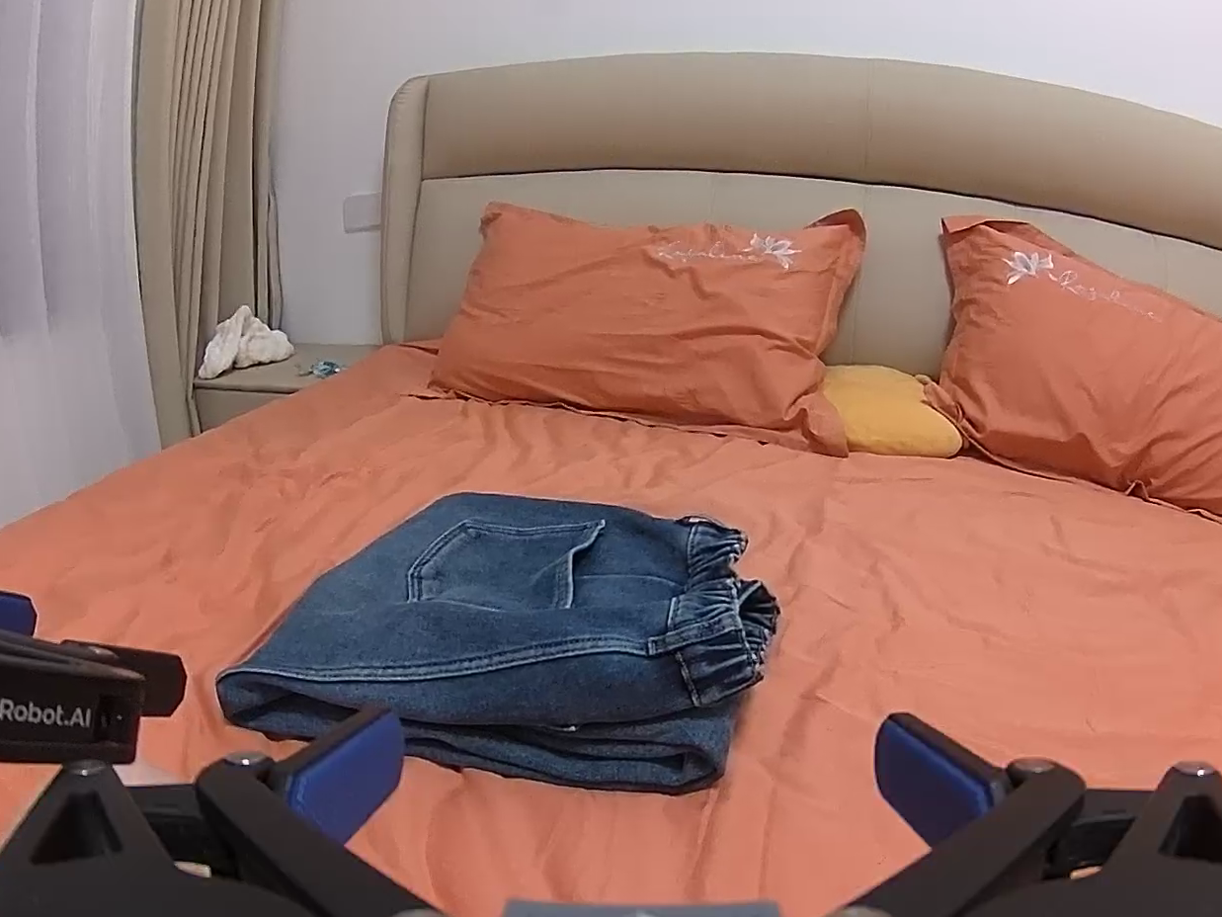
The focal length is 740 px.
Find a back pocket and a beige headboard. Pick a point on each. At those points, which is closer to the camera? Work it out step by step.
Back pocket: pixel (479, 562), depth ≈ 59.1 cm
Beige headboard: pixel (748, 138), depth ≈ 114.0 cm
Compare the depths: 59.1 < 114.0
Closer: back pocket
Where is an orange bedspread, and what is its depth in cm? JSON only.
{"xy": [1104, 633], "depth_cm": 59.5}
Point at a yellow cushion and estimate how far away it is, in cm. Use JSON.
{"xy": [885, 410], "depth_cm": 99.9}
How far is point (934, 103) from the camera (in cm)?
100.8
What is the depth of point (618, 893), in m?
0.385
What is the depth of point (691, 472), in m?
0.901
